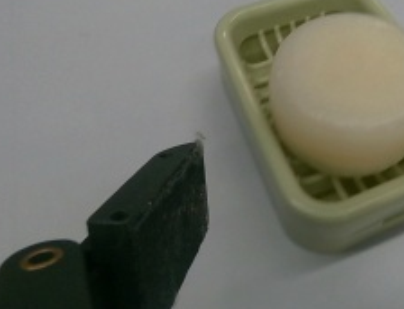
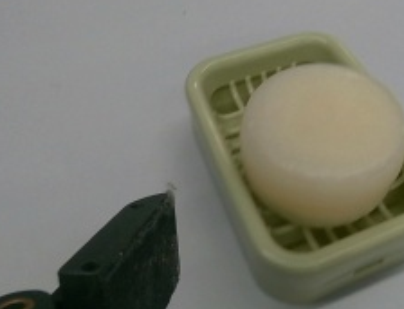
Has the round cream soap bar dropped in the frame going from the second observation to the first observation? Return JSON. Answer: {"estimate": "no"}
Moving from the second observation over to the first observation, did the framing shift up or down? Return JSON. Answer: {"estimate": "down"}
